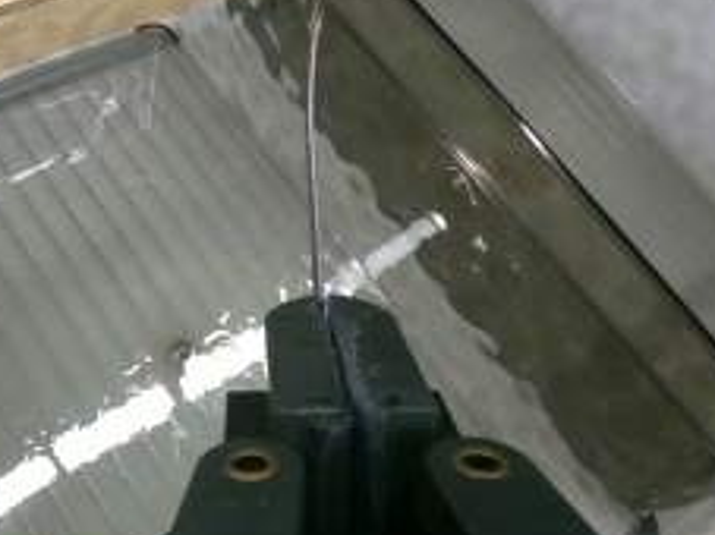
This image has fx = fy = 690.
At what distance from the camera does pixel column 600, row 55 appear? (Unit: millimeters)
Looking through the camera, pixel column 600, row 55 is about 348 mm away.
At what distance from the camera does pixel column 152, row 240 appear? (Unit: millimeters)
Looking through the camera, pixel column 152, row 240 is about 235 mm away.
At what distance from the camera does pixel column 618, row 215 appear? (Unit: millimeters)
Looking through the camera, pixel column 618, row 215 is about 312 mm away.
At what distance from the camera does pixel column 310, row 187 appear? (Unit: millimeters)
Looking through the camera, pixel column 310, row 187 is about 260 mm away.
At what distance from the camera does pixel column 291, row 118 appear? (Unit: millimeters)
Looking through the camera, pixel column 291, row 118 is about 270 mm away.
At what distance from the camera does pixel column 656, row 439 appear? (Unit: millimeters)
Looking through the camera, pixel column 656, row 439 is about 189 mm away.
